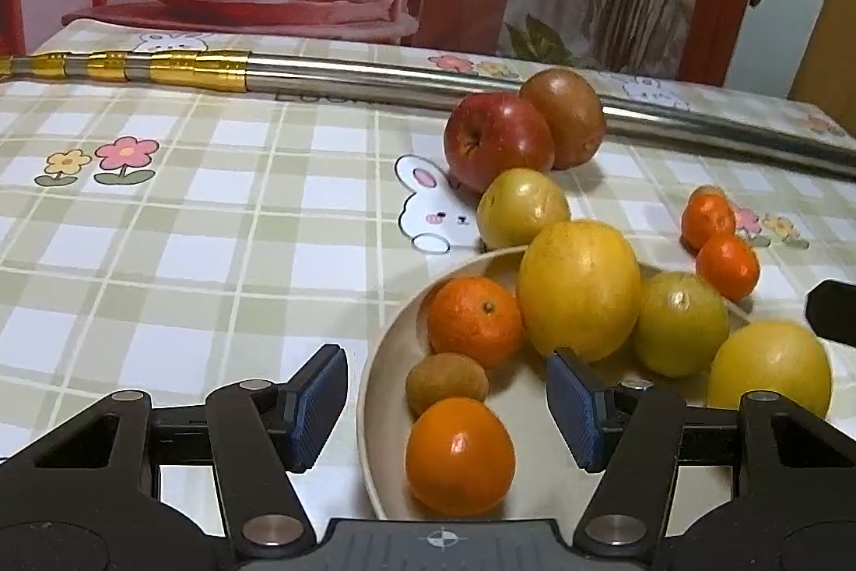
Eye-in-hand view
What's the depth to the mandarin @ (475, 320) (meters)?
Maybe 0.217 meters.

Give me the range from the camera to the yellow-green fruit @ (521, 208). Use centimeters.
Estimated at 28.0 centimeters.

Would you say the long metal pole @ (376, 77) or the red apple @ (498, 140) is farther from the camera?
That's the long metal pole.

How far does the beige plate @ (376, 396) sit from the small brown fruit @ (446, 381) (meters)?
~0.025 meters

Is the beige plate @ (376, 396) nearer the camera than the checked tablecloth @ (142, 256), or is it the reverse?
That's the beige plate.

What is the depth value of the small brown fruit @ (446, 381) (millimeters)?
About 200 millimeters.

